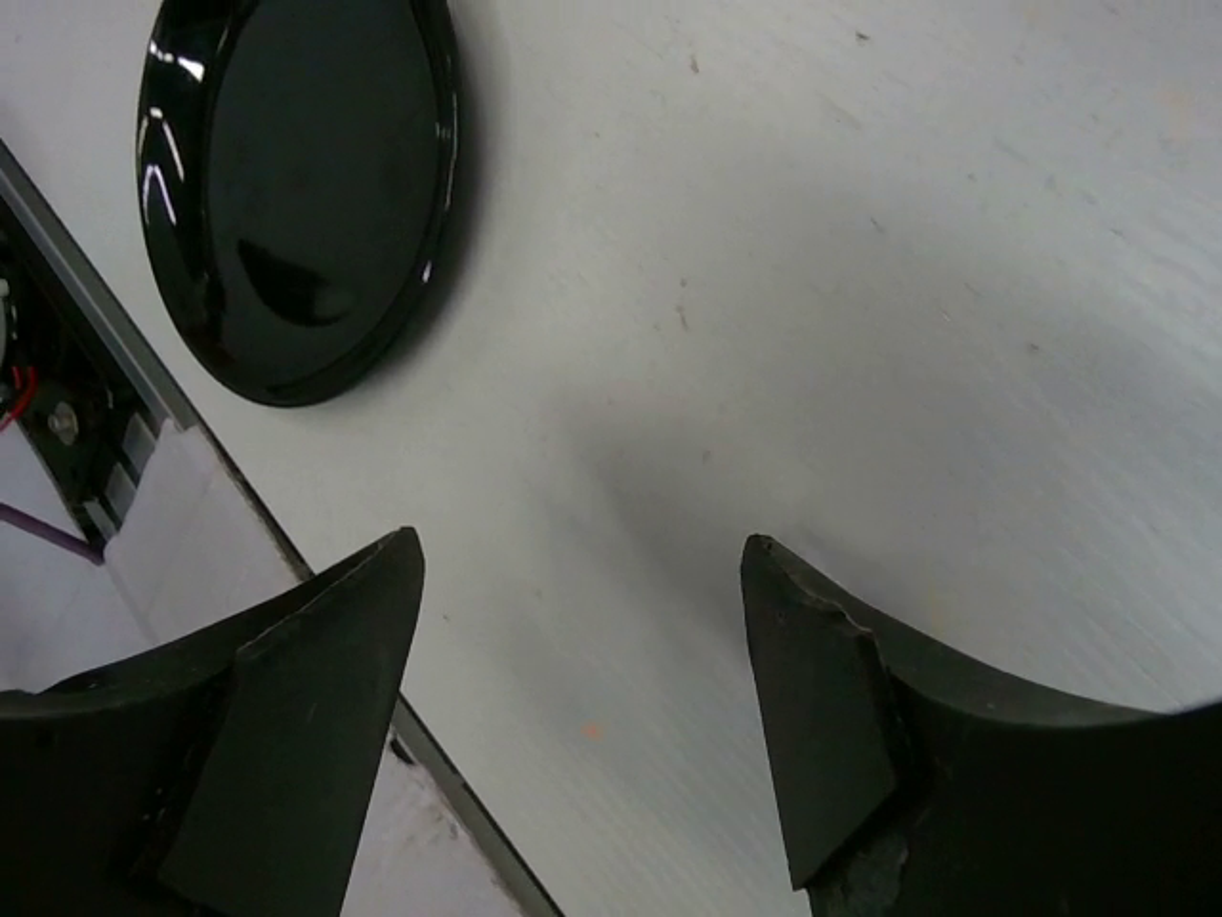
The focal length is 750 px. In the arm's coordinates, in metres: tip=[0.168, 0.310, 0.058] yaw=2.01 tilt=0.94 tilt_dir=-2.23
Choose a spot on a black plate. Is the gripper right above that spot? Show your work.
Black plate: at (298, 128)
Where the gripper would land: (675, 526)
Error right in the image: about -0.129 m
Error up in the image: about 0.116 m
Image right, in the arm's axes = (cos(yaw), sin(yaw)) = (cos(2.01), sin(2.01)) = (-0.425, 0.905)
Image up, in the arm's axes = (-sin(yaw), cos(yaw)) = (-0.905, -0.425)
Move = error right * image right + error up * image up = -0.129 * (-0.425, 0.905) + 0.116 * (-0.905, -0.425) = (-0.050, -0.166) m
Target = tip + move = (0.168, 0.310) + (-0.050, -0.166) = (0.118, 0.144) m
Distance to move = sqrt((-0.050)^2 + (-0.166)^2) = 0.173 m
Lined up (within 0.02 m)? 0.173 >= 0.02, so no
